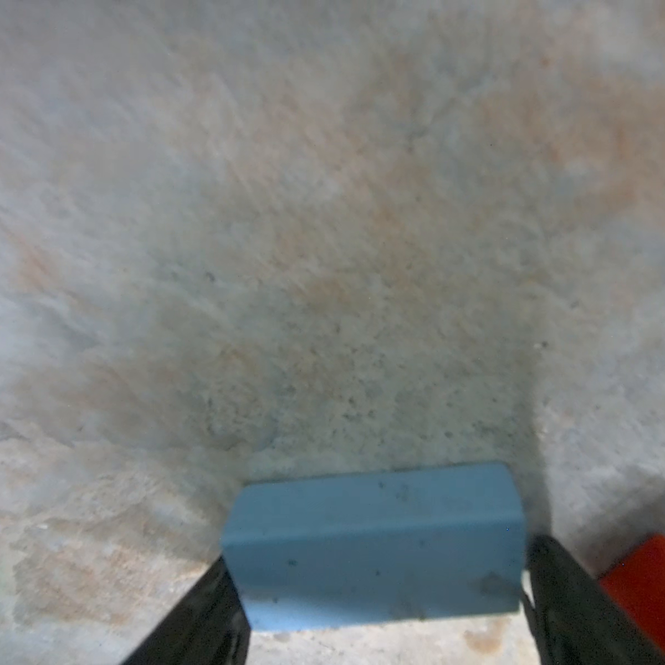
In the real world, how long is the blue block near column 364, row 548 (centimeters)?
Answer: 6
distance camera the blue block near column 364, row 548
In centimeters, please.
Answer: 7
